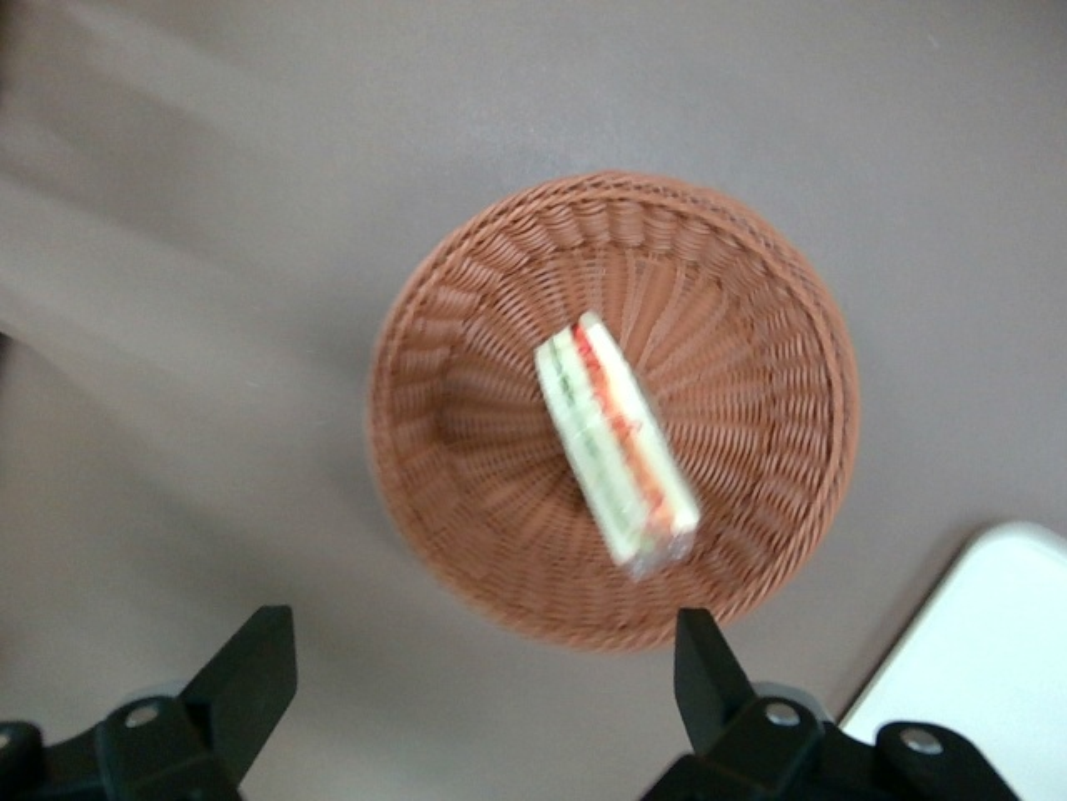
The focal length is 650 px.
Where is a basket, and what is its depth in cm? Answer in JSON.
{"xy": [452, 351], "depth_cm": 42.6}
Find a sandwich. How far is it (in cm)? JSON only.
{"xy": [616, 441], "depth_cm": 34.6}
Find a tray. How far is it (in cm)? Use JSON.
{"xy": [984, 653], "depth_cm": 45.5}
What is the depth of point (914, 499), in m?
0.438
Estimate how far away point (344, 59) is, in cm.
40.3
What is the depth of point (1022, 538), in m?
0.437
